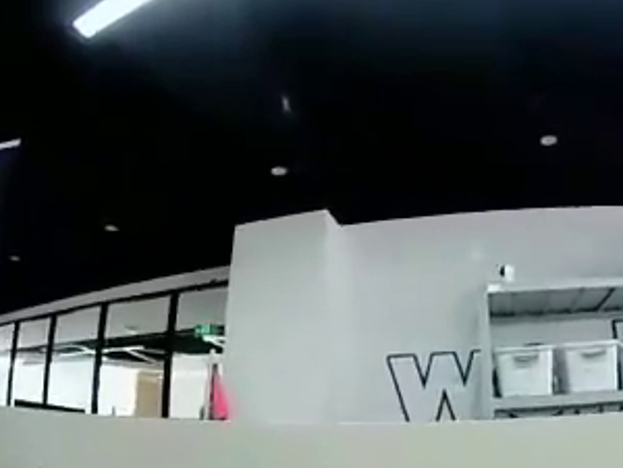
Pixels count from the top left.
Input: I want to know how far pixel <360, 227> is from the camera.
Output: 309 centimetres.
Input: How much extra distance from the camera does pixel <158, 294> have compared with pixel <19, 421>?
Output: 390 centimetres.
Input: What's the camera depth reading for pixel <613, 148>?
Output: 220 centimetres.
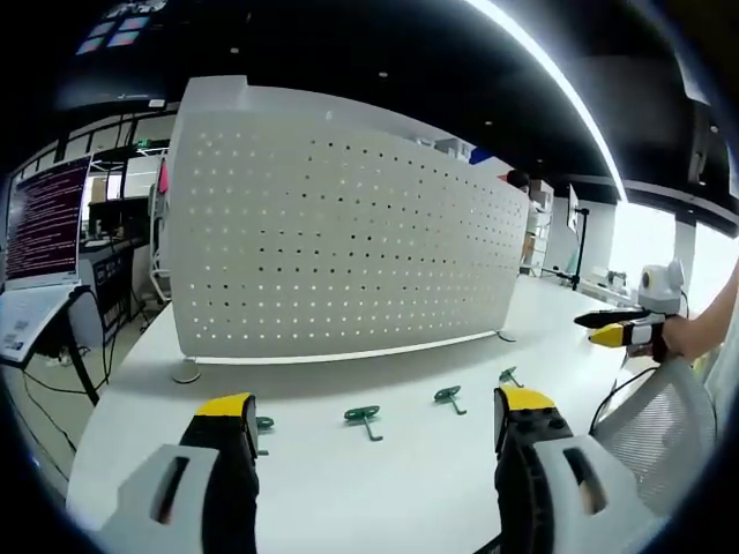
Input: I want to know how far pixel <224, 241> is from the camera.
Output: 28 centimetres.
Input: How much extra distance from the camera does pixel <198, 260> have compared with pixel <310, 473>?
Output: 9 centimetres.
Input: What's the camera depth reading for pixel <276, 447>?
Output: 20 centimetres.
